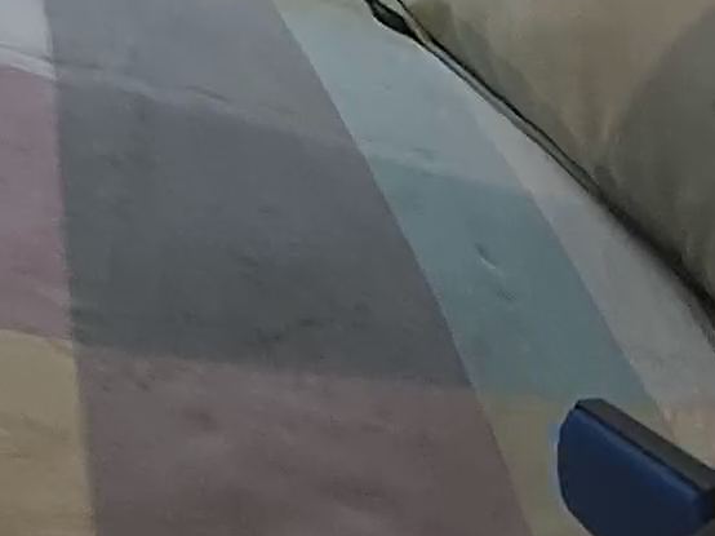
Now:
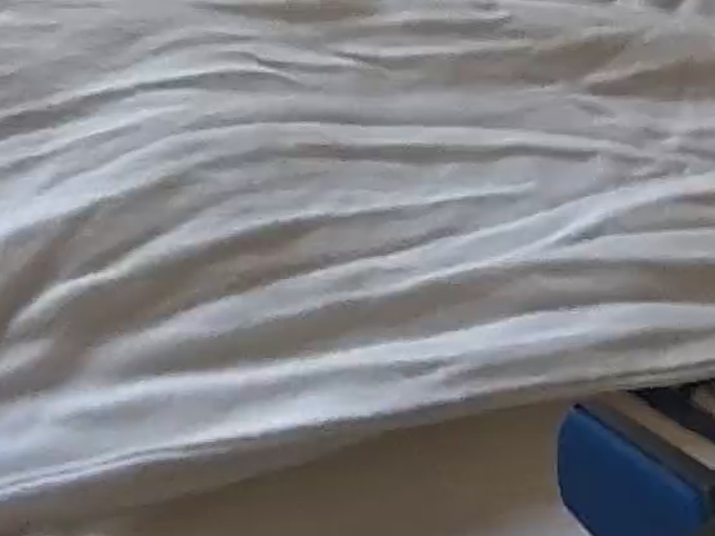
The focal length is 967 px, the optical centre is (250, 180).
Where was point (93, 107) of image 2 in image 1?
out of view
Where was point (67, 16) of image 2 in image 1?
out of view
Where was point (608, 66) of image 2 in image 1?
out of view
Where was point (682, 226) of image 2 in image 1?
out of view
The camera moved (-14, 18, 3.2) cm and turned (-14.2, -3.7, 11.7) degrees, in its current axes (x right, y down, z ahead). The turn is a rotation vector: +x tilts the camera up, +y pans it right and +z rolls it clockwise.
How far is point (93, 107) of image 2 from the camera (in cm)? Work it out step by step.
In image 1: out of view, so can't triangulate
Depth ~ 21.2 cm
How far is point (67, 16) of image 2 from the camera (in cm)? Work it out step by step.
In image 1: out of view, so can't triangulate
Depth ~ 23.1 cm
